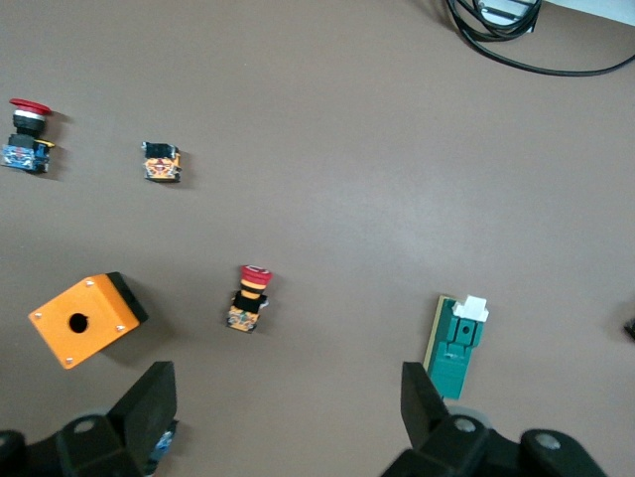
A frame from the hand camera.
Let me know the depth of the orange cube @ 82,317. 42.1 centimeters
distance from point 466,45 to the orange cube @ 82,317? 56.0 centimeters
Quick check: how far is point 129,435 from point 295,451? 42.7 centimeters
distance point 142,271 and point 191,441 22.1 centimeters
